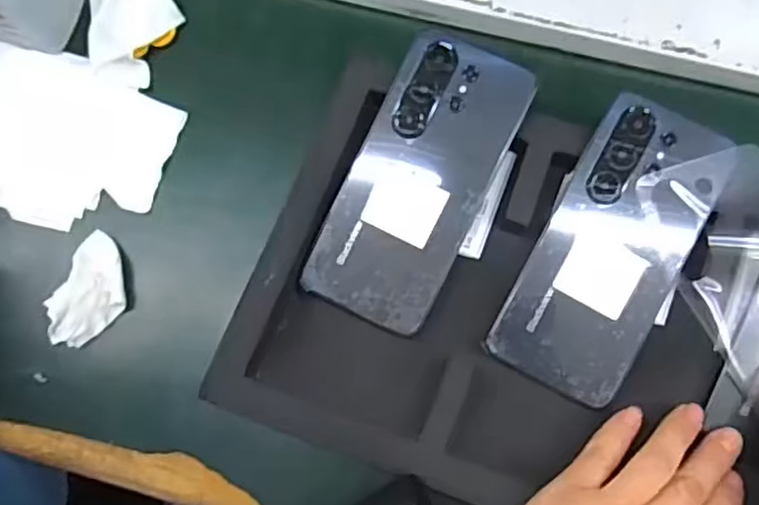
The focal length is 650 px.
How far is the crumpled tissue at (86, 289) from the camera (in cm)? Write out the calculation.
Opposite edges: (114, 242), (51, 344)
Real size across the view ≈ 7.1 cm
Apparent size = √((114 − 51)² + (344 − 242)²) = 120 px
Distance from the camera = focal length × real size ÷ apparent size = 650 × 7.1 ÷ 120 = 38.5 cm
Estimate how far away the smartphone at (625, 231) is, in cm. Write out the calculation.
Opposite edges: (683, 116), (543, 385)
Real size across the view ≈ 17.0 cm
Apparent size = √((683 − 543)² + (385 − 116)²) = 303 px
Distance from the camera = focal length × real size ÷ apparent size = 650 × 17.0 ÷ 303 = 36.5 cm
